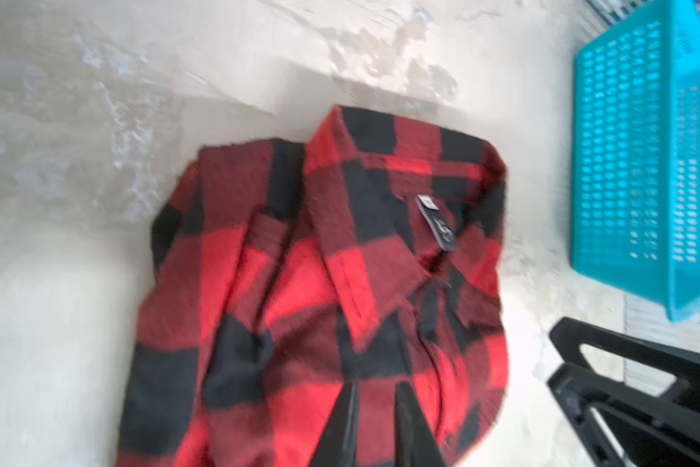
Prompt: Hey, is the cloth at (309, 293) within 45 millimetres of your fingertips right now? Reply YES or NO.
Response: NO

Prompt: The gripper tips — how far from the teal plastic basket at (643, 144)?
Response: 0.401 metres

